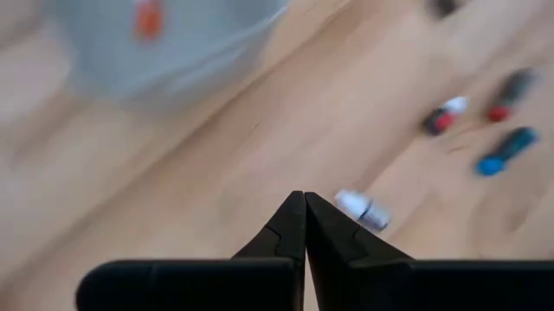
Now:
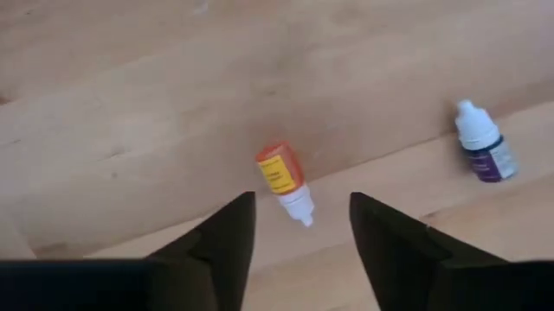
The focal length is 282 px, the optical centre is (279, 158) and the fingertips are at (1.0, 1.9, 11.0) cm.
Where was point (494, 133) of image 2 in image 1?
[363, 204]
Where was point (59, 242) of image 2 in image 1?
out of view
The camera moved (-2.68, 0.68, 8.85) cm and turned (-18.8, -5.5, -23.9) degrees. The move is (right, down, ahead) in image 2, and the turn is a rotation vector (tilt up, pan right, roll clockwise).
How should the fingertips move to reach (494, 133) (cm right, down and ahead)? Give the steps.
Match in image 1: (363, 204)
Lens distortion: small
Without the rotation = (363, 204) rotated by (18.8, 5.5, 23.9) degrees = (384, 150)
Disparity in x = 384 - 494 = -110 px
Pixels from centre = 384 - 279 = 105 px
Depth = (focal length * move right - pixels from centre * move ahead) / disparity = (282 * (-2.68) - 105 * 8.85) / (-110) = (-755.76 - 929.25) / (-110) = -1685.01 / (-110) = 15.3 cm
Right of the camera ~ 11.9 cm
Down from the camera ~ -1.4 cm
From the fingertips = (right, down, depth) - fingertips = (11.9, -1.4, 15.3) - (1.0, 1.9, 11.0) = (10.9, -3.3, 4.3) cm
If I closed now, would that point be between the fingertips? no
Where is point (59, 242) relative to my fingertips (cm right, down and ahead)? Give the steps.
Match in image 1: out of view, so can't triangulate
Estimated depth ~ 16.9 cm
Right of the camera ~ -13.4 cm
Down from the camera ~ 5.1 cm
From the fingertips = (right, down, depth) - fingertips = (-13.4, 5.1, 16.9) - (1.0, 1.9, 11.0) = (-14.4, 3.2, 5.9) cm
If I closed now, would that point be between the fingertips? no
